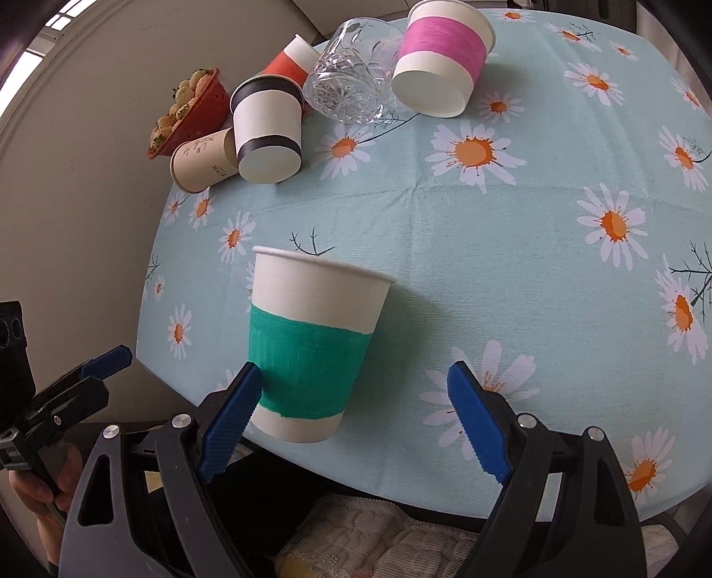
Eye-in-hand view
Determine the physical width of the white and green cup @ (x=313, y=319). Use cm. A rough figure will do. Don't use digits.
Six centimetres.
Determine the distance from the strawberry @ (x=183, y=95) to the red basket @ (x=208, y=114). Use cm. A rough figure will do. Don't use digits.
Eight centimetres.
